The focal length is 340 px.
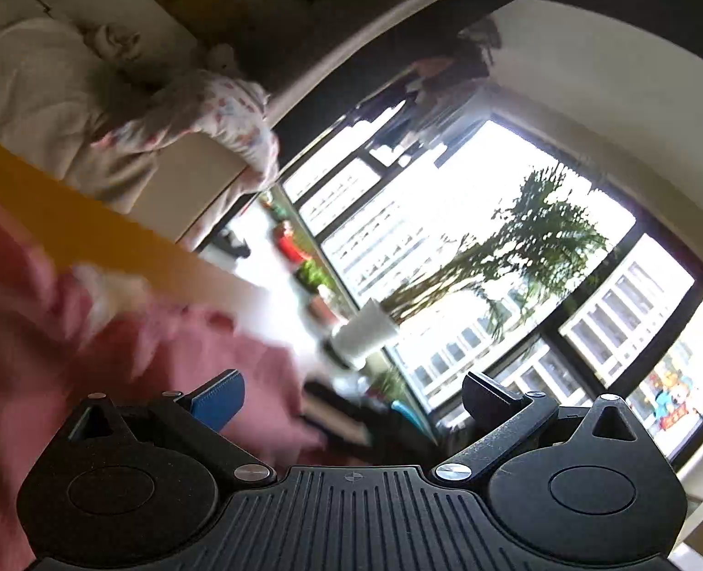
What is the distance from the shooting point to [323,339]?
2202mm

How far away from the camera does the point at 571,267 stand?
1809 mm

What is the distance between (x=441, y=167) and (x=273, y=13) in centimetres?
160.8

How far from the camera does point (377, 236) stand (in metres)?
2.966

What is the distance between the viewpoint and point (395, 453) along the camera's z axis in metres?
0.230

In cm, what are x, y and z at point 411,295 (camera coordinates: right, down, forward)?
(37.1, 5.9, 212.8)

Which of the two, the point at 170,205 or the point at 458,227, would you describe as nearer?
the point at 170,205

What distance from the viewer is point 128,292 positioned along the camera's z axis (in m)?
0.221

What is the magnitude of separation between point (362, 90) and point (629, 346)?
2.068 m

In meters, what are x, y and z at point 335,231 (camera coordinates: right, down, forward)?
(-0.152, -0.508, 3.238)

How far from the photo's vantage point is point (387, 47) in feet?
3.951

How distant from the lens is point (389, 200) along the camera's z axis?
3.028m

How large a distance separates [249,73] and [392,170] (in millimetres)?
2142

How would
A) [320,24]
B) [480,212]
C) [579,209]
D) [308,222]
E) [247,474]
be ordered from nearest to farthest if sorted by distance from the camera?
[247,474] → [320,24] → [579,209] → [480,212] → [308,222]

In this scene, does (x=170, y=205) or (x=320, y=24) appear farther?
(x=320, y=24)

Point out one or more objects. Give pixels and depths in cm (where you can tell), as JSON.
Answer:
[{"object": "large window", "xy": [459, 205]}, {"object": "table", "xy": [76, 226], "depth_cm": 24.1}]

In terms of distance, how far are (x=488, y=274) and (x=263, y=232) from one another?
1.805 m

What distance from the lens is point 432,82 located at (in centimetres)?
199.8
